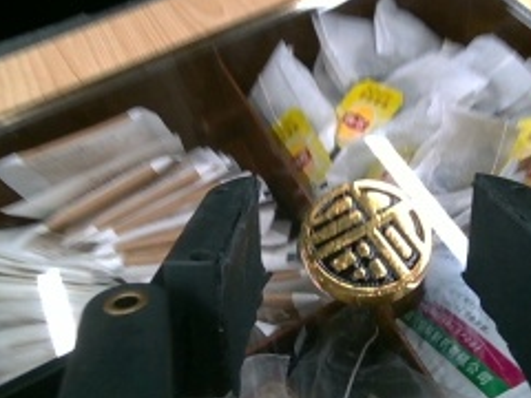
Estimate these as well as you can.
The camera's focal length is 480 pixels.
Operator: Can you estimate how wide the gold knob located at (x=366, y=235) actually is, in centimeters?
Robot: ~3.7 cm
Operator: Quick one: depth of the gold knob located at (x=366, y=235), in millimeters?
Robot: ~139 mm
